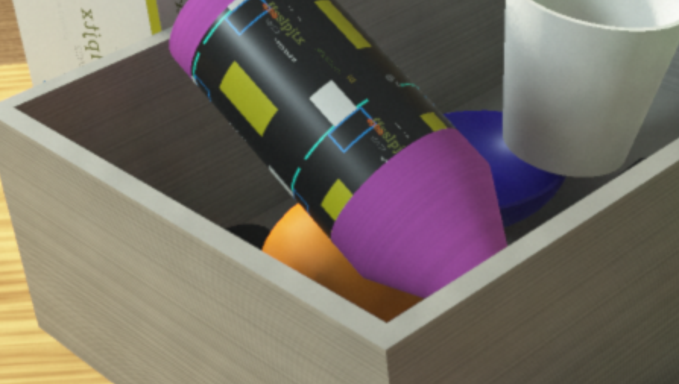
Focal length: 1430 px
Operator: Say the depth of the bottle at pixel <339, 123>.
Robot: 21.2 inches.
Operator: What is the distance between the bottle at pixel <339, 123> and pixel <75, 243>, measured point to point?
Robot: 5.7 inches.
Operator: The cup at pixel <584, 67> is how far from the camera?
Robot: 25.9 inches.
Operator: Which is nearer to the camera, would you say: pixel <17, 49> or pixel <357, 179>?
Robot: Pixel <357, 179>.
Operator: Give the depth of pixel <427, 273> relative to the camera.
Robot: 21.1 inches.
